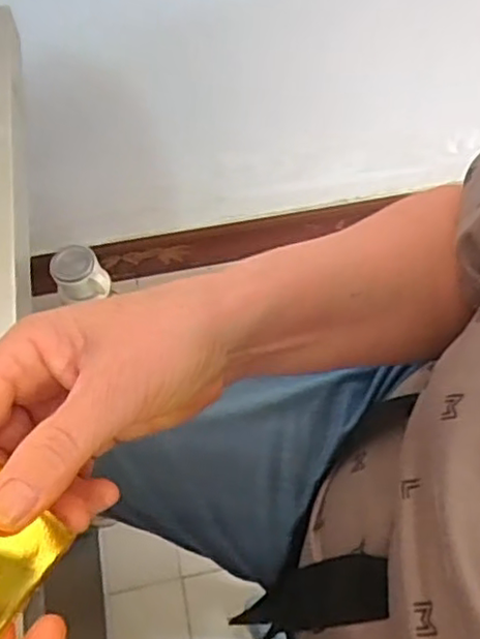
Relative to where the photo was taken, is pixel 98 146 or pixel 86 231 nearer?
pixel 98 146

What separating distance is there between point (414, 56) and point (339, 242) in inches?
27.96

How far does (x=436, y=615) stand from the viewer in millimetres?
263

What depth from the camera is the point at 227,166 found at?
1021 mm

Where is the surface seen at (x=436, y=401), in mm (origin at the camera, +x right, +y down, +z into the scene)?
(84, 35, 284)

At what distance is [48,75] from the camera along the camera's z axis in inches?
33.89

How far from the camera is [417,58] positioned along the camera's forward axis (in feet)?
3.035

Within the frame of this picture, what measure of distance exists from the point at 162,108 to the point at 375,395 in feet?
2.071

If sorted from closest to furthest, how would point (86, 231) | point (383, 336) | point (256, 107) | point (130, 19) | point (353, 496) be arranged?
point (383, 336), point (353, 496), point (130, 19), point (256, 107), point (86, 231)

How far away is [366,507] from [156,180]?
75.2 centimetres

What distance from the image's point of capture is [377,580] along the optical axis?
0.337 metres

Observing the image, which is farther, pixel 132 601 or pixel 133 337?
pixel 132 601

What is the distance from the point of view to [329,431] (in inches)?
17.45

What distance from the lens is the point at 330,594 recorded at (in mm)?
357

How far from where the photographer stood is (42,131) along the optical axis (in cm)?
92.3

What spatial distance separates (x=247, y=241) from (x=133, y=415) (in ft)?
3.264

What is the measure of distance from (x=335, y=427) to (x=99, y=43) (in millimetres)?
622

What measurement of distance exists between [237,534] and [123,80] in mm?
647

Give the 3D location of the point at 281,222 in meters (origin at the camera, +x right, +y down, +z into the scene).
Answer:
(0.076, -0.176, 1.178)

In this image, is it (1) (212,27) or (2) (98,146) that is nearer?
(1) (212,27)

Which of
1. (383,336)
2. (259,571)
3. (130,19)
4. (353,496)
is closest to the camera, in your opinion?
(383,336)

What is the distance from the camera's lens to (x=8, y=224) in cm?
34.6

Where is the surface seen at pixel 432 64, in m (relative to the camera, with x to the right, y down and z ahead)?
(0.287, -0.379, 0.947)
